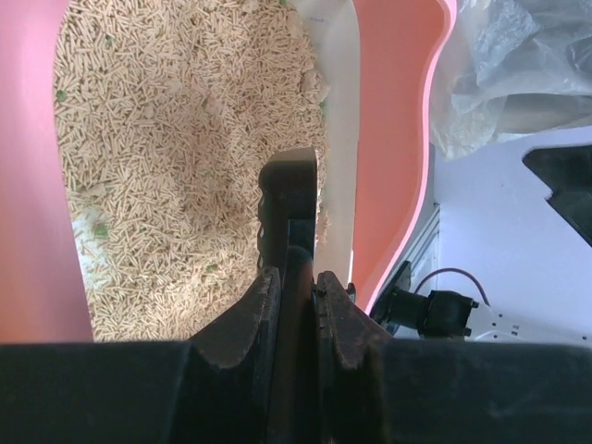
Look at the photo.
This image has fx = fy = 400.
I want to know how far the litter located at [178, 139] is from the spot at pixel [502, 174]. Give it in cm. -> 75cm.
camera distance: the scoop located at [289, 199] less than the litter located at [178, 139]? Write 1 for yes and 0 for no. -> 1
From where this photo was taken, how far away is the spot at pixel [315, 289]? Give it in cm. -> 11cm.
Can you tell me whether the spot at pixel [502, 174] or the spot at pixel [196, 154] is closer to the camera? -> The spot at pixel [196, 154].
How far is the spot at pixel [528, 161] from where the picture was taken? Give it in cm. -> 29cm.
